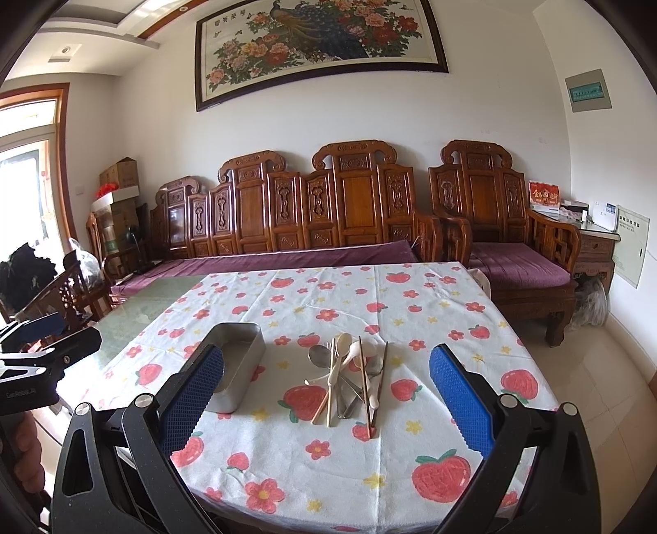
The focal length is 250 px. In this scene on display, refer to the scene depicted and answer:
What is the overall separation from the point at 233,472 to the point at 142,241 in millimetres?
2058

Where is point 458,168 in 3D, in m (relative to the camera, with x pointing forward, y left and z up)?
(1.298, -0.809, 0.666)

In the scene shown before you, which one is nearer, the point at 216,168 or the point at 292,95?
the point at 292,95

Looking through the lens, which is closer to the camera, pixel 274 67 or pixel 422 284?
pixel 422 284

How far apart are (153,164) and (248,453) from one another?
2321mm

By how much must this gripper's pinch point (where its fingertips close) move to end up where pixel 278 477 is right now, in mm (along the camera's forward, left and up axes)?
(125, 65, -229)

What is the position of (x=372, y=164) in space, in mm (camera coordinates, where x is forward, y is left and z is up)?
(1402, -273, 681)

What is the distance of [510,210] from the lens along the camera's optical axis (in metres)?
1.260

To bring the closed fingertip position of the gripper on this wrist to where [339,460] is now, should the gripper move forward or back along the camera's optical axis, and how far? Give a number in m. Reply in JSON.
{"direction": "forward", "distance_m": 0.146}

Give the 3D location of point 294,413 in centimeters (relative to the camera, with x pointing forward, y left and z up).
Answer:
(36.0, 5.2, -21.8)

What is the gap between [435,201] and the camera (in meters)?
1.374

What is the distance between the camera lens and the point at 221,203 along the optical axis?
164.0cm

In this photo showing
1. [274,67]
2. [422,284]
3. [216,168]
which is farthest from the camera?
[216,168]

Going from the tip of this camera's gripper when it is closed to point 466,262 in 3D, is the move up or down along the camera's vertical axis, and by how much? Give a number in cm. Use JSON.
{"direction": "up", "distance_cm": 9.6}

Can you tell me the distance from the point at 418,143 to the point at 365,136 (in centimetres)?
33.7

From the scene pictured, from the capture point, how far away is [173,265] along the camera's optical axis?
1.622 m

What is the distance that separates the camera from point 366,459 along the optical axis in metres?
0.273

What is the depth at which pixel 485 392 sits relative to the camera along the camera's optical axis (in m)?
0.070

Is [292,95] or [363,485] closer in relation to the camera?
[363,485]

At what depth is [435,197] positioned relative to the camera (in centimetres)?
137.2

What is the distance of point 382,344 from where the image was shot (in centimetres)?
50.0

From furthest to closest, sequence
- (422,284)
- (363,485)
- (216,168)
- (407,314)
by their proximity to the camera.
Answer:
(216,168) > (422,284) > (407,314) > (363,485)

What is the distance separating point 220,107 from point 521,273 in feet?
6.929

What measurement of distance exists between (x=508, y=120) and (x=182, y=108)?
242.7 centimetres

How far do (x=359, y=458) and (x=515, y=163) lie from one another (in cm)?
185.0

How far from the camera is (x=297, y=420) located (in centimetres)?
34.6

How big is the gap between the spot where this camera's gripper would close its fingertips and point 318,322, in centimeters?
47.9
